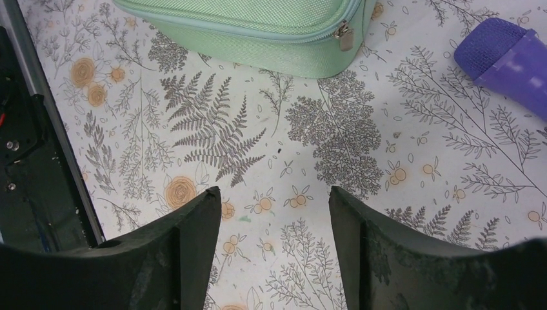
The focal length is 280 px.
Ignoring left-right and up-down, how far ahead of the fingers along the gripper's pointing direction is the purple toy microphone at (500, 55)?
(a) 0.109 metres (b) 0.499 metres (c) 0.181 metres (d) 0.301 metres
a
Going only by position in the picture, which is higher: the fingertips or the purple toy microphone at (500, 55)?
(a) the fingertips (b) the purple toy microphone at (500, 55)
b
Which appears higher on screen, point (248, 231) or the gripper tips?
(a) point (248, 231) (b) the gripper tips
b
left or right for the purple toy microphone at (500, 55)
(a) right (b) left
a
